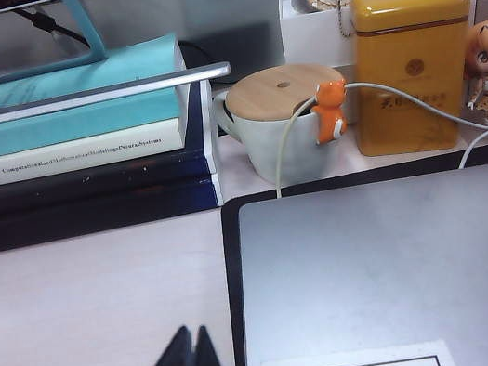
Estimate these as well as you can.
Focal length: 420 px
the yellow tin at <410, 68> forward distance from tips along the tool axis (cm) = 28
side shift to align with the yellow tin at <410, 68> (cm) = right: 15
the lidded mug at <281, 128> depth along approach from the fingertips (cm) = 24
lateral correction for the lidded mug at <281, 128> = right
